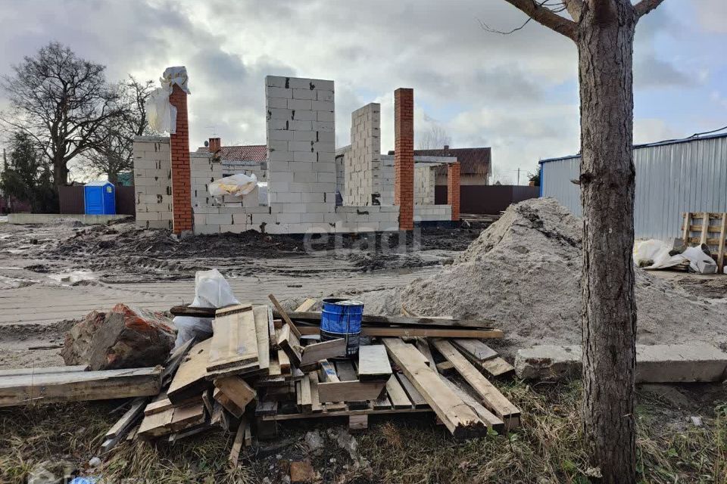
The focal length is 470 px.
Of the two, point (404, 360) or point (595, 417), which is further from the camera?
point (404, 360)

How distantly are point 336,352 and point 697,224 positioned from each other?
1045 cm

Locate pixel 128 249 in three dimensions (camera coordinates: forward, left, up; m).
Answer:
(10.14, 5.10, -0.17)

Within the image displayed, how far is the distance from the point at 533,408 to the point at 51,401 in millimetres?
2843

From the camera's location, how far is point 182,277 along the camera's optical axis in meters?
7.47

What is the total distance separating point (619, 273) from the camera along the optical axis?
2217 mm

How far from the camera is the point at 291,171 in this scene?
36.8 ft

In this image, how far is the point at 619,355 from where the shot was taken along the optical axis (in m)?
2.27

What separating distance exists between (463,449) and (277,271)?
19.6 ft

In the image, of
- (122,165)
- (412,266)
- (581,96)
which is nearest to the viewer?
(581,96)

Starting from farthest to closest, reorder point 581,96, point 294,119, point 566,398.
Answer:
point 294,119 > point 566,398 > point 581,96

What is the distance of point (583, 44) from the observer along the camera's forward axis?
87.5 inches

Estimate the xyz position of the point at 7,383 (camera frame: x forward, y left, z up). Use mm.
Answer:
(2697, 2051, -819)

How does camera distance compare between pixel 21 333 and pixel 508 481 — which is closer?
pixel 508 481

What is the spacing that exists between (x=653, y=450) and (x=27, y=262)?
10.4 metres

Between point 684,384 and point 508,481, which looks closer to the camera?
point 508,481

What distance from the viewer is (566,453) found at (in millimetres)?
2480

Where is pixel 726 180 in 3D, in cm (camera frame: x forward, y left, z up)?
(988, -767, 130)

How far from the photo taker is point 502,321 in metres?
3.88

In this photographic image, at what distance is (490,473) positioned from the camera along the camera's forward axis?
2.33 m

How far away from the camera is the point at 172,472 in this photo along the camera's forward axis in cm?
237

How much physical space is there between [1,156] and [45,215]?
8.18 metres

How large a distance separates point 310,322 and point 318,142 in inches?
323
